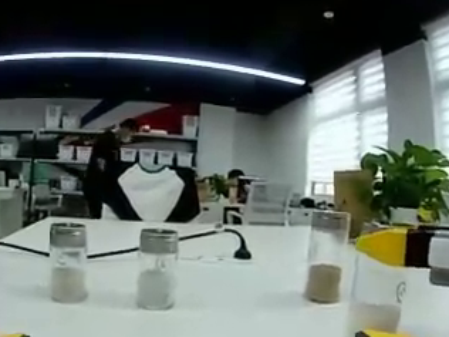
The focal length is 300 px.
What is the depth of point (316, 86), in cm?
394.9
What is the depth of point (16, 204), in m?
3.473
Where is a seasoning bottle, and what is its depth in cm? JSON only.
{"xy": [159, 245], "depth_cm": 32.0}
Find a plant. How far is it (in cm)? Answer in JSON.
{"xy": [411, 179], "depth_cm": 75.6}
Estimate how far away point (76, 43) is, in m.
3.150
